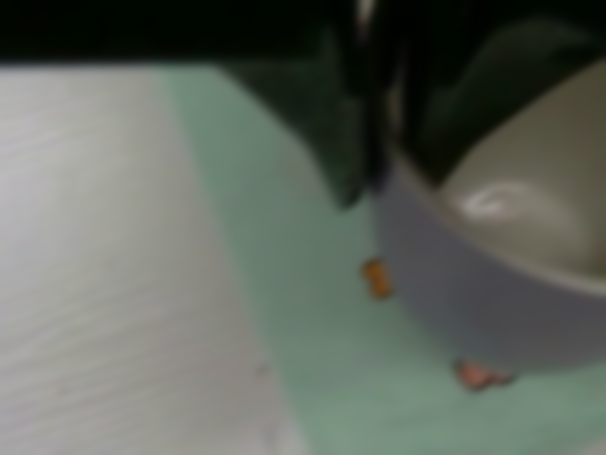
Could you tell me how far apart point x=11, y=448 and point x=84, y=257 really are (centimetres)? Approximately 6.4 cm
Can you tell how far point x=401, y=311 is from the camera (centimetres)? Approximately 24.2 cm
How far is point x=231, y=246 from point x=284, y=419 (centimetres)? Approximately 6.1 cm
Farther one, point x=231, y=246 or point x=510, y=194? Point x=231, y=246
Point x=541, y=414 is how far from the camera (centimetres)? Approximately 23.4 cm
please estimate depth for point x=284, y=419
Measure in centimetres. Approximately 22.9 cm
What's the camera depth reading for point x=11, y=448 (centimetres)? Approximately 22.2 cm
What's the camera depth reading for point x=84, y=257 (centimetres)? Approximately 24.3 cm
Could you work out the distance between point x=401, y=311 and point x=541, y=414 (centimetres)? Approximately 5.9 cm
